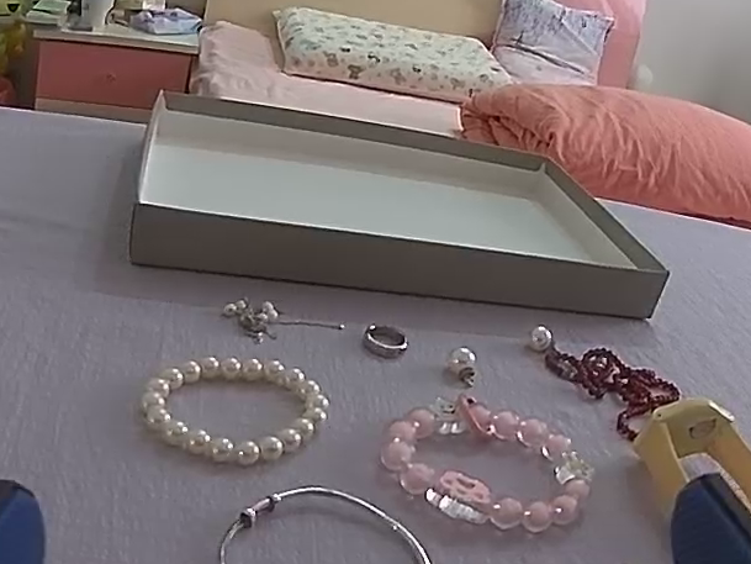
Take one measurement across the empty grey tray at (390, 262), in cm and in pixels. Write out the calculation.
Actual size: about 34.5 cm
Edge pixels: (134, 177), (630, 232)
Size in the image = sqrt((630 - 134)^2 + (232 - 177)^2) = 499 px
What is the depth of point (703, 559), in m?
0.097
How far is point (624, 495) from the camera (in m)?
0.314
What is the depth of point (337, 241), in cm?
40.0
